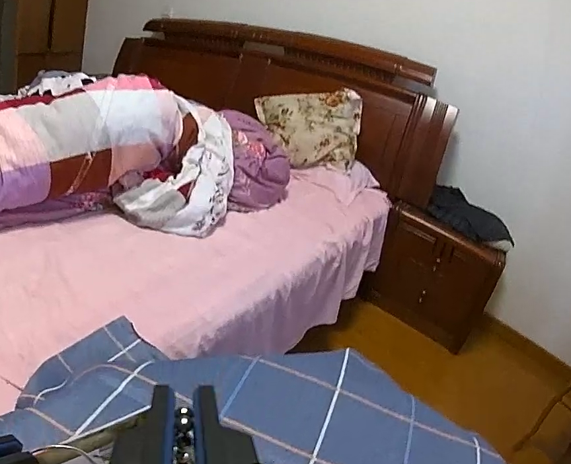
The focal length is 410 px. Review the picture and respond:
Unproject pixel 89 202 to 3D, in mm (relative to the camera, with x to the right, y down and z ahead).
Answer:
(-476, -83, 919)

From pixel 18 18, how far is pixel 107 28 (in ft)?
2.26

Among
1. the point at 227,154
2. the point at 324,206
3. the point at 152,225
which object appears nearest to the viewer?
the point at 152,225

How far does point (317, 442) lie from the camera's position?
0.33 metres

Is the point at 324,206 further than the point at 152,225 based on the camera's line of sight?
Yes

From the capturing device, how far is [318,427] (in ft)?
1.13

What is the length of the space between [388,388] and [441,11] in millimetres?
1857

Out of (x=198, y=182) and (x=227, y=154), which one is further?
(x=227, y=154)

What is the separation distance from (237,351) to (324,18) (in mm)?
1786

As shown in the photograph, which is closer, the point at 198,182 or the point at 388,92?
the point at 198,182

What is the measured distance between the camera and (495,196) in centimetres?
177.0

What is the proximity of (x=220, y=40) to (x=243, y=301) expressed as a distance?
1.79m

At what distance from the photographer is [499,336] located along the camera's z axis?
186.5 centimetres

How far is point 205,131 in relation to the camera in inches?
44.84

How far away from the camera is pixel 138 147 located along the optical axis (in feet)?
3.04

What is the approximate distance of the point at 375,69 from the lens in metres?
1.77

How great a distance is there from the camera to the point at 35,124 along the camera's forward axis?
0.76 m

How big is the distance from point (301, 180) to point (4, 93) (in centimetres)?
222.2

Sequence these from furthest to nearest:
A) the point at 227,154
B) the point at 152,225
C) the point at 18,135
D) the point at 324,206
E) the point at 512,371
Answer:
the point at 512,371 > the point at 324,206 > the point at 227,154 > the point at 152,225 > the point at 18,135

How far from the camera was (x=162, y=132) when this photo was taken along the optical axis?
98.8 cm

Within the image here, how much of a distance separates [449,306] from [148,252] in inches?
49.86

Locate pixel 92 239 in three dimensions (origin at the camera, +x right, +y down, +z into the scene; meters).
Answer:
(-0.416, 0.009, 0.812)

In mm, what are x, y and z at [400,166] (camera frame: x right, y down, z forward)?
(509, -292, 1715)
